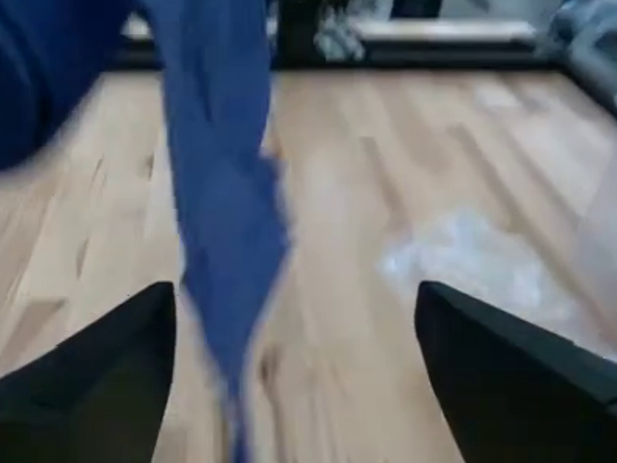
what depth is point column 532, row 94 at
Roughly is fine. Approximately 0.68 m.
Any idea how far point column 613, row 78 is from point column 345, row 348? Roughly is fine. Approximately 0.57 m.
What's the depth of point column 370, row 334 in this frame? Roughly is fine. Approximately 0.37 m.
